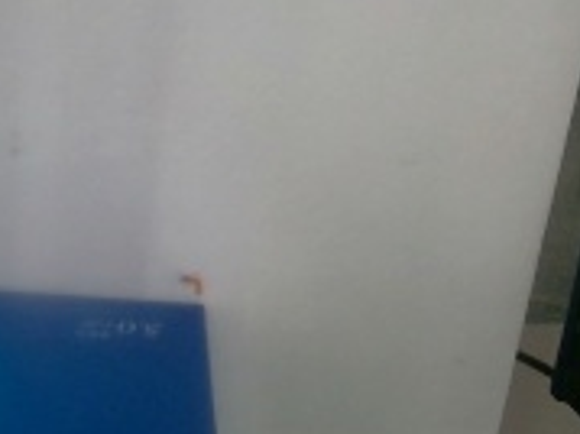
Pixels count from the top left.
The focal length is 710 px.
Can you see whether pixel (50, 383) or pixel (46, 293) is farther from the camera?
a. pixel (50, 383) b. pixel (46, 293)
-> b.
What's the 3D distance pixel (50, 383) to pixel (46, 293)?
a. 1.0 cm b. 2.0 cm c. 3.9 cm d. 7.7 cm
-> d.
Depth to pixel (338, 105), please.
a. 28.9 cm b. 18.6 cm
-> a.
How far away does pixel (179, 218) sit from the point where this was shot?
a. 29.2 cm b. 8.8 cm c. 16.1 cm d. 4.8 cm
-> a.
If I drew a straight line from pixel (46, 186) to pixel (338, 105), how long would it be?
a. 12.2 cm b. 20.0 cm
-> a.
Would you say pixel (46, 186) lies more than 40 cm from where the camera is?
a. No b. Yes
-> a.
